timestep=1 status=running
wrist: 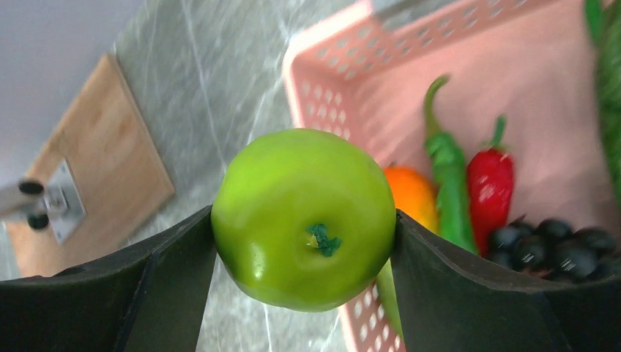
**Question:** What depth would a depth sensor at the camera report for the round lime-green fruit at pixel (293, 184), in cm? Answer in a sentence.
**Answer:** The camera is separated from the round lime-green fruit at pixel (293, 184) by 10.6 centimeters.

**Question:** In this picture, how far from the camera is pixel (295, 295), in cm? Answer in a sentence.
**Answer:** The z-distance from the camera to pixel (295, 295) is 10.8 centimeters.

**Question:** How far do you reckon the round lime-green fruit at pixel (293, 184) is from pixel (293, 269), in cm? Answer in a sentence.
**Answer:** The real-world distance between the round lime-green fruit at pixel (293, 184) and pixel (293, 269) is approximately 2.8 centimeters.

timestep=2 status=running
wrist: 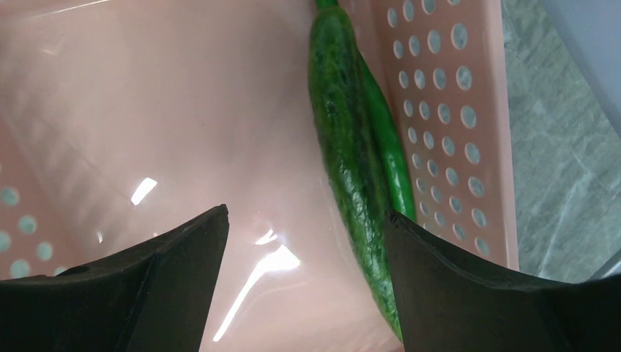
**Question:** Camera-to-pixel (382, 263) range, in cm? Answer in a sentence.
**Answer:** The distance from the camera to pixel (382, 263) comes out to 17.7 centimeters.

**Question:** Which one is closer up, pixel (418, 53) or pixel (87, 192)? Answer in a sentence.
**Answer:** Of pixel (87, 192) and pixel (418, 53), the one nearer the lens is pixel (418, 53).

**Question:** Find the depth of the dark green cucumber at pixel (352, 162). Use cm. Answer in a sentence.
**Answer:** Looking through the camera, the dark green cucumber at pixel (352, 162) is about 15.5 centimeters away.

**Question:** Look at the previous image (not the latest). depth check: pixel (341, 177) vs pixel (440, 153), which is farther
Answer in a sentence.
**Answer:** Depth comparison of pixel (341, 177) and pixel (440, 153): the farther is pixel (440, 153).

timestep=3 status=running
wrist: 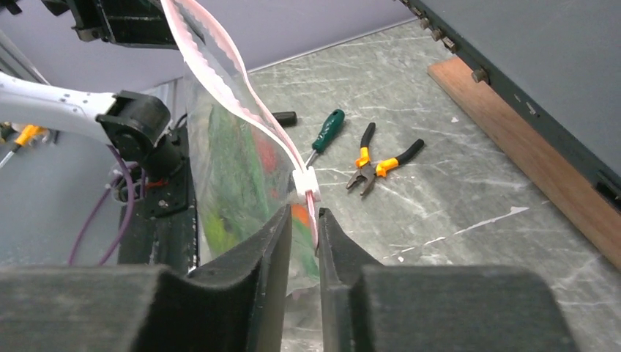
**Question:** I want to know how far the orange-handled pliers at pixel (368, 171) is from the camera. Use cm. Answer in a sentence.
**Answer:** The orange-handled pliers at pixel (368, 171) appear at a camera distance of 47.0 centimeters.

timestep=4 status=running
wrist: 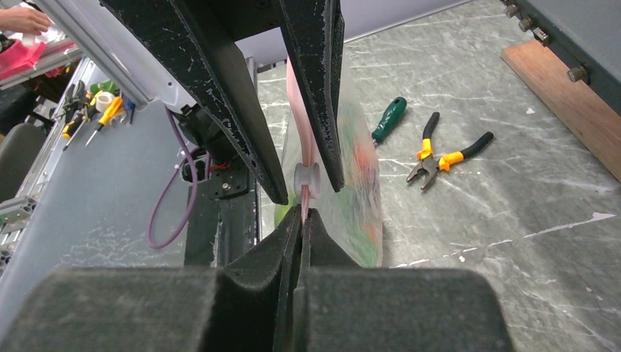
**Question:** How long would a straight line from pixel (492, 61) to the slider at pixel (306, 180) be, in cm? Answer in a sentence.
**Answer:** The estimated distance from the slider at pixel (306, 180) to pixel (492, 61) is 55.5 centimeters.

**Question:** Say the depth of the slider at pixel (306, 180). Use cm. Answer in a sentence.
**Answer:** The depth of the slider at pixel (306, 180) is 13.5 centimeters.

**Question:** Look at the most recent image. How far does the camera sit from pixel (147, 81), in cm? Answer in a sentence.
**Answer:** Measured from the camera, pixel (147, 81) is 74.6 centimeters away.

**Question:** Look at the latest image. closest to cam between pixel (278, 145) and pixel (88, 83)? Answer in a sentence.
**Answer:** Of pixel (278, 145) and pixel (88, 83), the lower depth value goes to pixel (278, 145).

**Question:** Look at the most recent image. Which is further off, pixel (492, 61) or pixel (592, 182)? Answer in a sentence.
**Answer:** From the camera's viewpoint, the farther of pixel (492, 61) and pixel (592, 182) is pixel (492, 61).

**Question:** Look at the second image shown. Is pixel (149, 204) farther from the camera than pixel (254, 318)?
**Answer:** No.

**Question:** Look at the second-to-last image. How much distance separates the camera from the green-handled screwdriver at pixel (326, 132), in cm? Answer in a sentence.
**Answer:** The green-handled screwdriver at pixel (326, 132) is at a depth of 52.6 centimeters.

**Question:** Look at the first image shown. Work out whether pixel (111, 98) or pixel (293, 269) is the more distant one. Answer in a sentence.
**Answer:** As for pixel (111, 98) and pixel (293, 269), the farther away is pixel (111, 98).

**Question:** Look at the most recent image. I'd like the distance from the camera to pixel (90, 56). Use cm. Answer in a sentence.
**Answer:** Pixel (90, 56) sits 67.2 centimeters from the camera.

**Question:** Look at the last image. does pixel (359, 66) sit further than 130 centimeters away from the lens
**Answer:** No.

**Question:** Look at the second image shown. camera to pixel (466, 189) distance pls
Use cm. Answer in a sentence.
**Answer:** Measured from the camera, pixel (466, 189) is 14.2 centimeters away.

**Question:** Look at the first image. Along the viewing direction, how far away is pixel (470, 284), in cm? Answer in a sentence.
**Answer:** The distance from the camera to pixel (470, 284) comes out to 7.0 centimeters.

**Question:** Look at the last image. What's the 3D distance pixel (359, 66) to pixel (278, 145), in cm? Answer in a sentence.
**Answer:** The distance from pixel (359, 66) to pixel (278, 145) is 23.5 centimeters.

